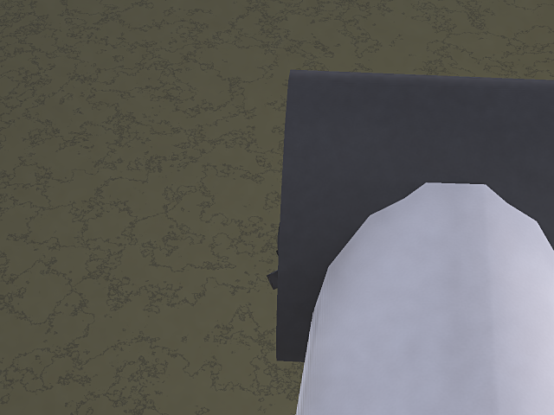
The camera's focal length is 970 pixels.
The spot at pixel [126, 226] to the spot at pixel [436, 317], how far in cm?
Close to 164 centimetres.
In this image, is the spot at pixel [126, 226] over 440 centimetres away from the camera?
No.
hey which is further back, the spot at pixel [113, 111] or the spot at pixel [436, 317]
It would be the spot at pixel [113, 111].
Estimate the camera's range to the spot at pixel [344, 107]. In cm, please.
The camera is 32 centimetres from the spot at pixel [344, 107].
